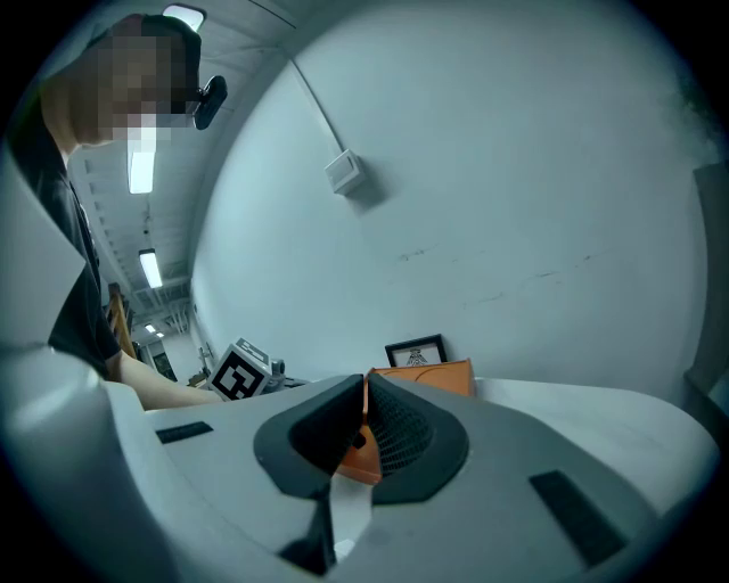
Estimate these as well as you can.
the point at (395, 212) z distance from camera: 383 mm
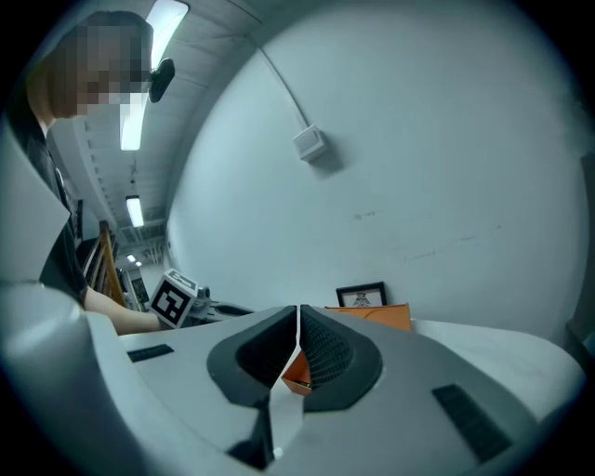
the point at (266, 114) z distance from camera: 485 mm
